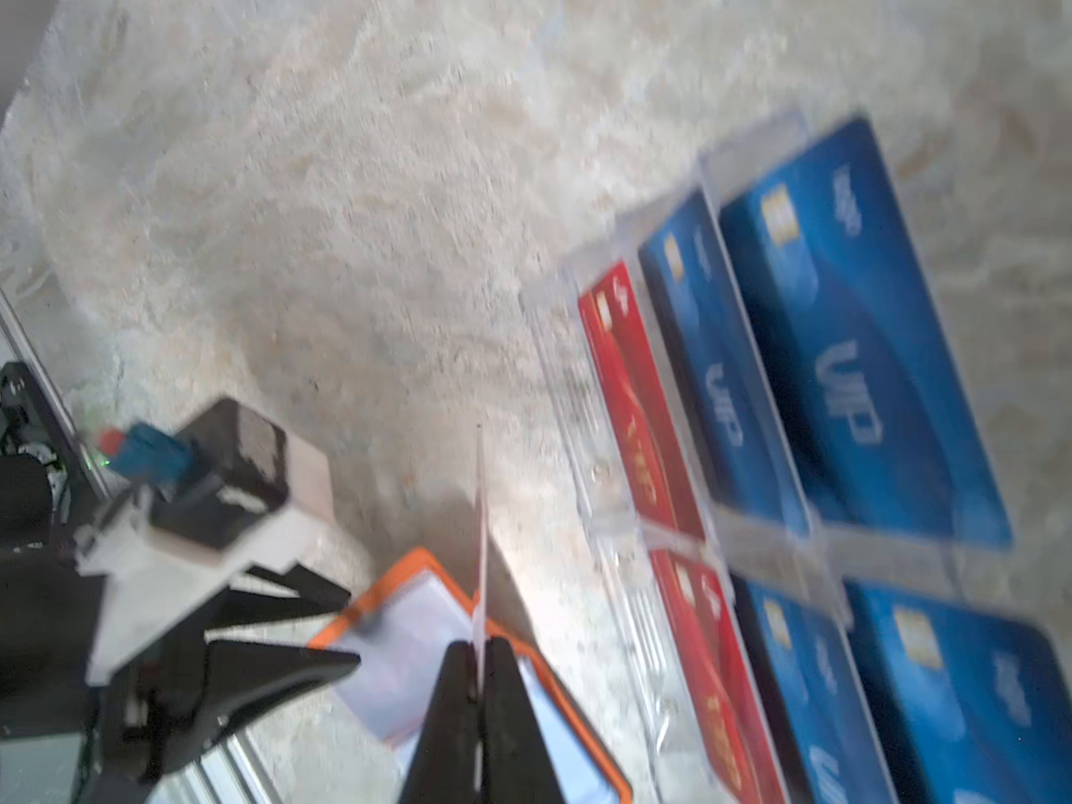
Question: If a scanner swept across the photo starting from its right edge, which would it reach first, the red credit card at pixel <607, 306> or the blue card at pixel <880, 424>?
Answer: The blue card.

Question: If a detector's box slid from the red credit card at pixel <607, 306> onto the blue card at pixel <880, 424> by mistake, did it slide left or right?
Answer: Right.

